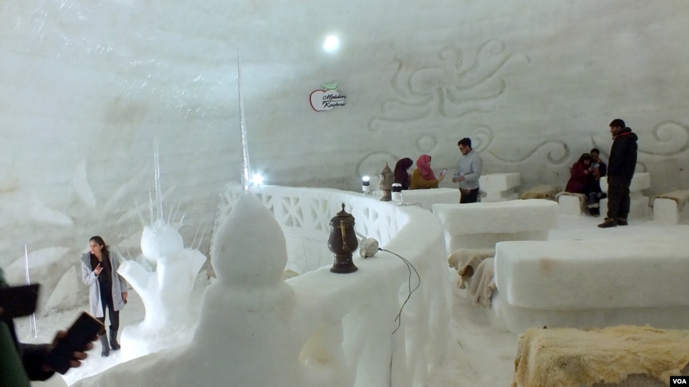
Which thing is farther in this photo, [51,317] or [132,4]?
[51,317]

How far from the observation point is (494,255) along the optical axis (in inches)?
145

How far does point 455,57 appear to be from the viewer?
28.0ft

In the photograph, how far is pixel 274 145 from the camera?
8836 millimetres

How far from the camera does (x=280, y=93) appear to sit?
27.7 feet

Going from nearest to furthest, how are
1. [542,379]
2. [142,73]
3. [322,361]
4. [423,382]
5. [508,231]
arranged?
[322,361] < [542,379] < [423,382] < [508,231] < [142,73]

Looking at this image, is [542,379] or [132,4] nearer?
[542,379]

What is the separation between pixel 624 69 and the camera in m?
7.65

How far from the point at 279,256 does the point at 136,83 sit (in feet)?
20.2

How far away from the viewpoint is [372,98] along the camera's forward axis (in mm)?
8844

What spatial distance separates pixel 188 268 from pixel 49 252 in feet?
9.36

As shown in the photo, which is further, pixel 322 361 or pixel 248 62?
pixel 248 62

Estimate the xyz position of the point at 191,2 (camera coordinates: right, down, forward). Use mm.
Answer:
(-2201, -2754, 6492)

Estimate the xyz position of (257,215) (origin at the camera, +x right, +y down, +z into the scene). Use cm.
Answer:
(-26, 7, 133)

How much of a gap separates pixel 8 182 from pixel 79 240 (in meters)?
1.48

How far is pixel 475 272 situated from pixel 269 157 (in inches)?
239

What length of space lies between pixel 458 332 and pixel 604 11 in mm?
6931

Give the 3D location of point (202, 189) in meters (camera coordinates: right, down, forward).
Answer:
(-2.64, -0.08, 8.38)

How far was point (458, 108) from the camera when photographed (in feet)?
28.6

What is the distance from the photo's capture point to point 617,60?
767 centimetres

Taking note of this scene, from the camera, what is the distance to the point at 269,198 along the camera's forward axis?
759cm

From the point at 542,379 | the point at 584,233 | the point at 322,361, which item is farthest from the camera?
the point at 584,233

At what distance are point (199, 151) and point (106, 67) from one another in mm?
2320
